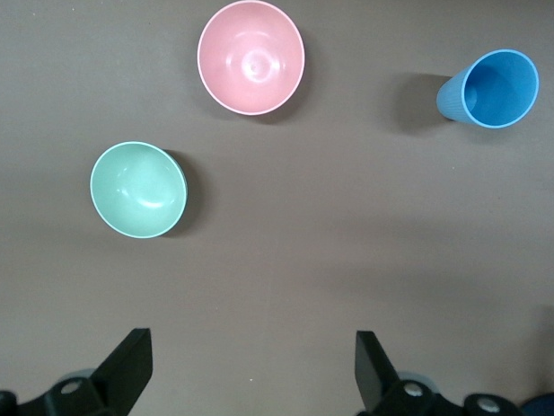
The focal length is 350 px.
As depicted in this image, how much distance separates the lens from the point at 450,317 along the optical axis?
54.9cm

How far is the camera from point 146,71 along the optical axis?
19.58 inches

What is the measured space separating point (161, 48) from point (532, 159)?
55.3cm

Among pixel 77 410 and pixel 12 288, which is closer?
pixel 77 410

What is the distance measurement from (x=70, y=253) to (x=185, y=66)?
1.147ft

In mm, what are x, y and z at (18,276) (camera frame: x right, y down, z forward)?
(-430, 114, 574)

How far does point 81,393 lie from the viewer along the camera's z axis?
102 mm

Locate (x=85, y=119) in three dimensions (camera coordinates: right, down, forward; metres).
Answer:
(-0.284, -0.131, 0.516)

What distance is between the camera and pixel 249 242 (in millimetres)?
542

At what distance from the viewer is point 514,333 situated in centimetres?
54.9

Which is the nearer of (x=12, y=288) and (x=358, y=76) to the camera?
(x=358, y=76)

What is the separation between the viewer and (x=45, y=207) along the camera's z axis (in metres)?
0.548

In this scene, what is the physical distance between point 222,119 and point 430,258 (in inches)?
14.89

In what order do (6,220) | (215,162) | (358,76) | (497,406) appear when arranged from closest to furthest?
(497,406) → (358,76) → (215,162) → (6,220)

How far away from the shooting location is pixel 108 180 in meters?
0.499

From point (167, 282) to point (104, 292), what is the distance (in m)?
0.110

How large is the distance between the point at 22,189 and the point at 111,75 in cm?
23.1

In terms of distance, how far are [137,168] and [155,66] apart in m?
0.148

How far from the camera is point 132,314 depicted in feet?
1.897

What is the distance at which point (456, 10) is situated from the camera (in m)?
0.460

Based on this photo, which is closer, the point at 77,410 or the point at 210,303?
the point at 77,410

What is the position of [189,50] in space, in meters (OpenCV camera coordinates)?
(-0.122, -0.221, 0.488)

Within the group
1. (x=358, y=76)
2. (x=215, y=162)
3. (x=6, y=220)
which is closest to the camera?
(x=358, y=76)
